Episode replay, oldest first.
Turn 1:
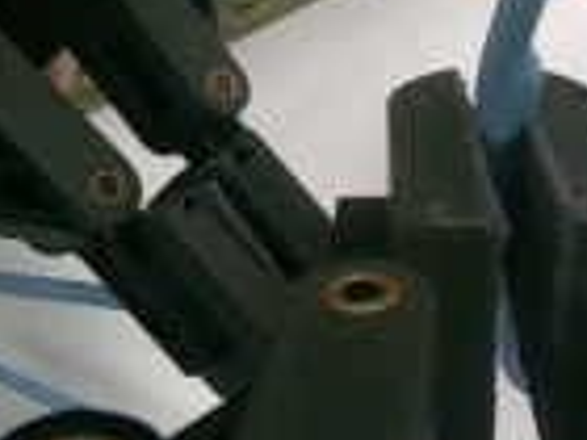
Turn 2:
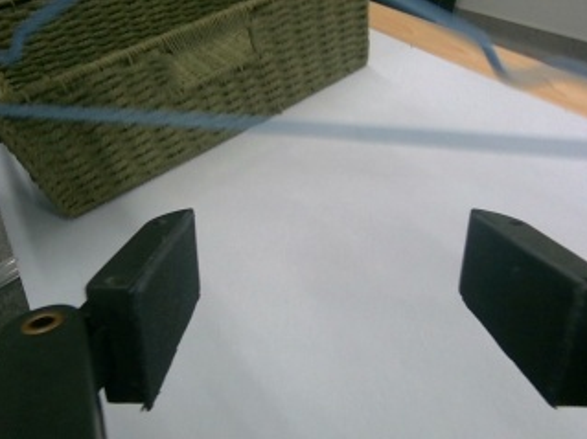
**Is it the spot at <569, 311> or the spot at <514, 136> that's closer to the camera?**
spot at <569, 311>

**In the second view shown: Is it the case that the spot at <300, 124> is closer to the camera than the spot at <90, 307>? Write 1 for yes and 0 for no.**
0

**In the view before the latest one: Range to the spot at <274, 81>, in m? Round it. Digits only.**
0.35

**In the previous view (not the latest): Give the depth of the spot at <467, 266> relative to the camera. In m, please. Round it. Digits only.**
0.08

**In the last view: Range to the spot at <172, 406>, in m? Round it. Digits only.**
0.26

